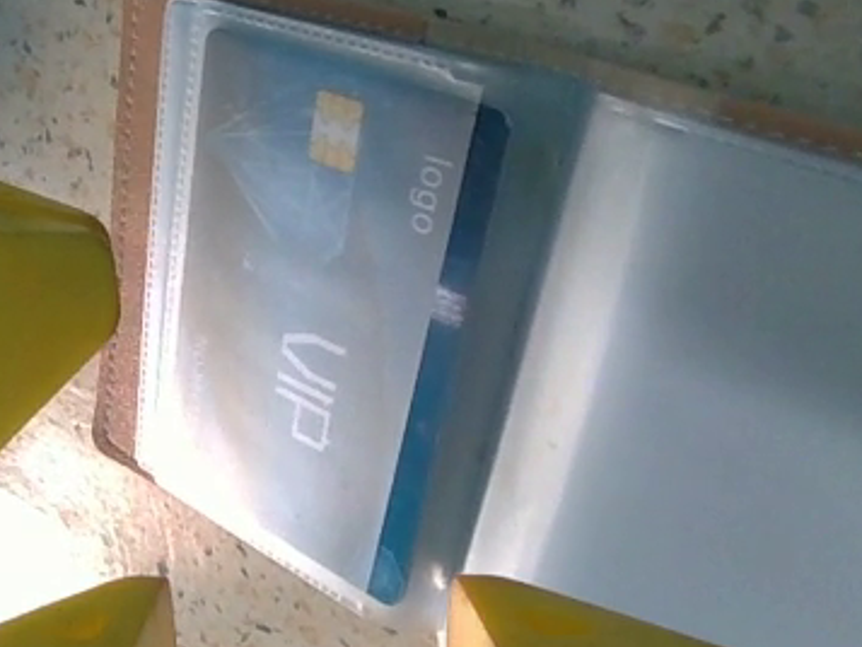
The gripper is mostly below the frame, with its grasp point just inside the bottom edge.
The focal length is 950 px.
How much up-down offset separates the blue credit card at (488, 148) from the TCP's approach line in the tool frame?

Up 3 centimetres

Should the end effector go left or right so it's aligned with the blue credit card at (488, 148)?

Right

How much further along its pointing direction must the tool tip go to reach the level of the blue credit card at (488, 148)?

Around 5 centimetres

